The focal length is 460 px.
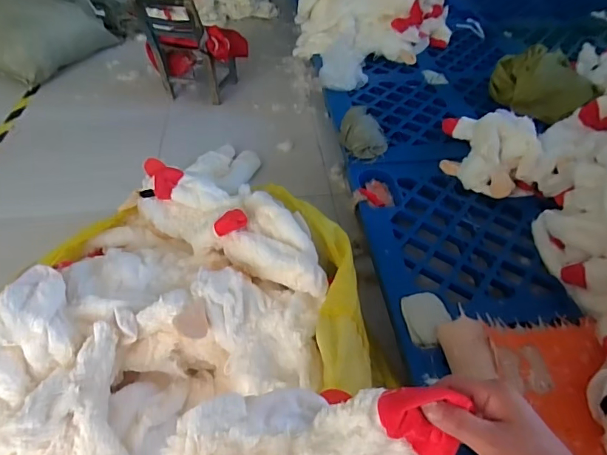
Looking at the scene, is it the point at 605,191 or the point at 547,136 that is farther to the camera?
the point at 547,136

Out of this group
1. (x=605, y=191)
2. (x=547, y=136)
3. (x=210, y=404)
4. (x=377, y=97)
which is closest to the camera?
(x=210, y=404)

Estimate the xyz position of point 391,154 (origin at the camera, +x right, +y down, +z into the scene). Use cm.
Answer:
(29.5, -24.4, 149.8)

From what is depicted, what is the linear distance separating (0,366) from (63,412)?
0.145 meters

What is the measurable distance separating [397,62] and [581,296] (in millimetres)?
1428

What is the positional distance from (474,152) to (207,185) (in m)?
0.826

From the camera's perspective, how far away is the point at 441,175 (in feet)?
4.691

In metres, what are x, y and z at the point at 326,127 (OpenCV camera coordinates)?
(0.100, -0.421, 1.908)

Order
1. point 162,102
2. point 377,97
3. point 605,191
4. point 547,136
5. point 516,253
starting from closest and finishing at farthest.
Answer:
point 605,191 < point 516,253 < point 547,136 < point 377,97 < point 162,102

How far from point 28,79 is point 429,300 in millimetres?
2009

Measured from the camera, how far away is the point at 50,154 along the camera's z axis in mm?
1741

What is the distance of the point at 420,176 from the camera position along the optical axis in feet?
4.673

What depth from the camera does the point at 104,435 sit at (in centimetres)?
76.9

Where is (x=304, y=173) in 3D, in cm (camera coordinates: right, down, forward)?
(0.5, -19.6, 165.9)

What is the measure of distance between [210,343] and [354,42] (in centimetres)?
170.5

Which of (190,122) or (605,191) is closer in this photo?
(605,191)

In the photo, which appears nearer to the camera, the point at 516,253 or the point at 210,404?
the point at 210,404

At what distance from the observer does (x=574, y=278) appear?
1.051 meters

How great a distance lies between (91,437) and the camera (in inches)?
30.30

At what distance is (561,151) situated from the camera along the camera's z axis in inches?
57.13

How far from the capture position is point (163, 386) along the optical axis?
3.162ft

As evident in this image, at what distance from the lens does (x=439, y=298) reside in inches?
41.49

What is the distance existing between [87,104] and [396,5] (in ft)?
4.802
